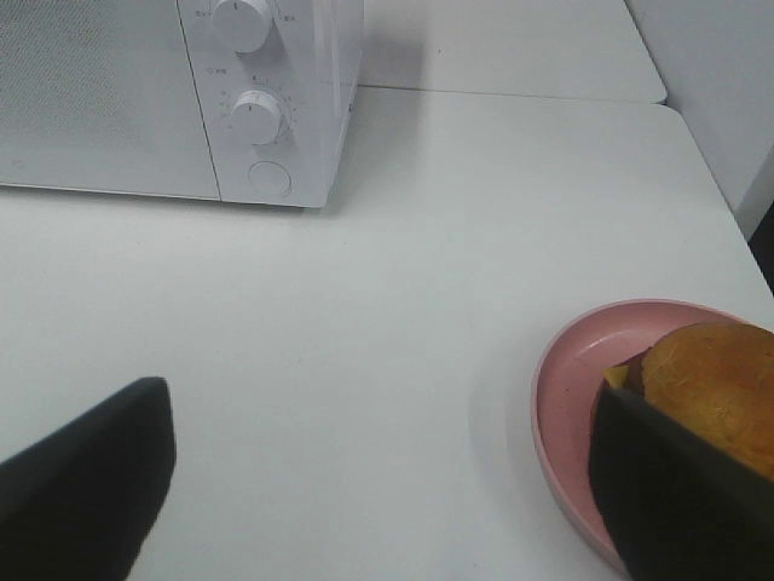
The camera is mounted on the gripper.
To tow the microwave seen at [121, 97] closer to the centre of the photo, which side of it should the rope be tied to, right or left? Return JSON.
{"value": "right"}
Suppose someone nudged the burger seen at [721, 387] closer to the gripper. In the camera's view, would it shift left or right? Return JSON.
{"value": "left"}
